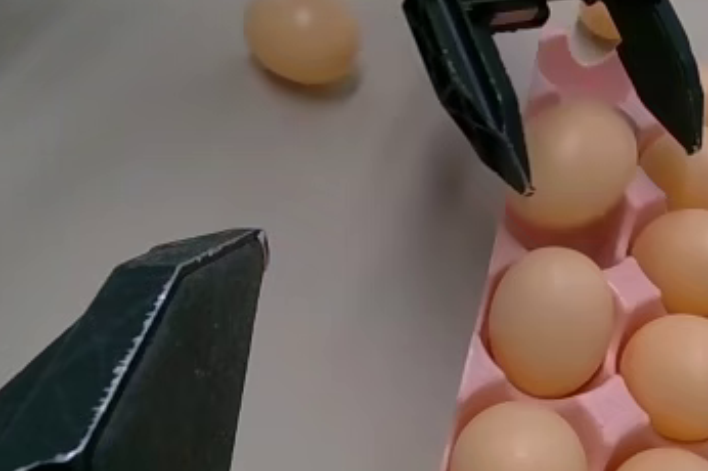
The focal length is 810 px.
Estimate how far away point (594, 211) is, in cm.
27.7
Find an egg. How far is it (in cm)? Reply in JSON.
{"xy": [578, 160], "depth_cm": 27.6}
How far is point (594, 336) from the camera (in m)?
0.25
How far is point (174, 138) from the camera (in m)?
0.31
